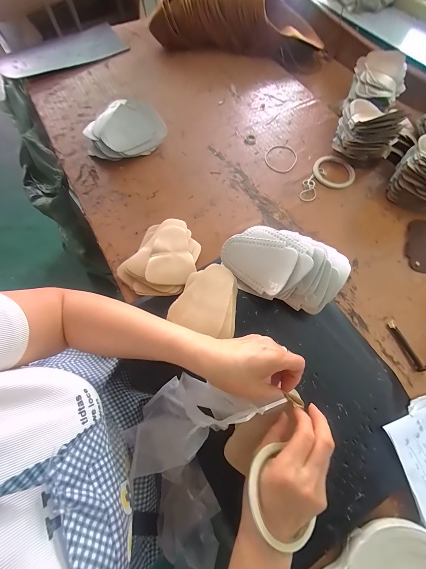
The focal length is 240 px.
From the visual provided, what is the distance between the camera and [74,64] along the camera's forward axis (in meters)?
0.698

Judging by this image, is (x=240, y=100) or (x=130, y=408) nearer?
(x=130, y=408)

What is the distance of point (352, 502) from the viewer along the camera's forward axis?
0.307m

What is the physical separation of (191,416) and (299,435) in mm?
124

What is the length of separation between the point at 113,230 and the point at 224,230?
0.737 feet

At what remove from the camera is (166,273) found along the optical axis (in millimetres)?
418

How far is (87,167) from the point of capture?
1.804 feet

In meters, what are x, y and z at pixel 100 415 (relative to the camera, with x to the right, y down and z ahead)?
(-0.126, 0.147, 0.271)

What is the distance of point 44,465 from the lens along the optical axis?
19.7 centimetres

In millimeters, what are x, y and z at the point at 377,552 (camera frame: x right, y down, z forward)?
(200, 324, 288)

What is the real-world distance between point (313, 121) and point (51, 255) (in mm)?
1350

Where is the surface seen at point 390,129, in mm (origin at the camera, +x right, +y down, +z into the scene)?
(369, -323, 500)

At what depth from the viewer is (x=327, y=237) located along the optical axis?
493 mm

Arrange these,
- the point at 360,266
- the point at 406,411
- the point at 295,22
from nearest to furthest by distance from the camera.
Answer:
the point at 406,411, the point at 360,266, the point at 295,22

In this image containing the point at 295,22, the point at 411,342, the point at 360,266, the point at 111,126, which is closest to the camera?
the point at 411,342

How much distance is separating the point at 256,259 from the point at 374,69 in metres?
0.668

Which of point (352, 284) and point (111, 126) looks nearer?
point (352, 284)

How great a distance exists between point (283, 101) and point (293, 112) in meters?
0.051

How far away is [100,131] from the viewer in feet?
1.714

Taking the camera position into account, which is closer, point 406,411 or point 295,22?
point 406,411

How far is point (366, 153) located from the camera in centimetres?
54.0

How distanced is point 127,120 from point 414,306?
27.25 inches

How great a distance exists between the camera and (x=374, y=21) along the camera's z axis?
2.543 ft
